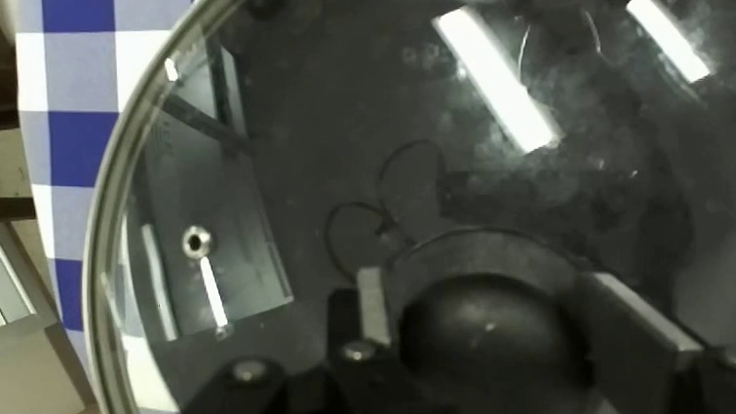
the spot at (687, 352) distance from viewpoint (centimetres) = 12.8
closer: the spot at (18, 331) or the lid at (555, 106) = lid at (555, 106)
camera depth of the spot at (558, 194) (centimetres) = 20.0
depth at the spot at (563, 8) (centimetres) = 19.5
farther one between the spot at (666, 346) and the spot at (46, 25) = spot at (46, 25)
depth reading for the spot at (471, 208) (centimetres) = 20.5
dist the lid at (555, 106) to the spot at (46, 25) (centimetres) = 29.2
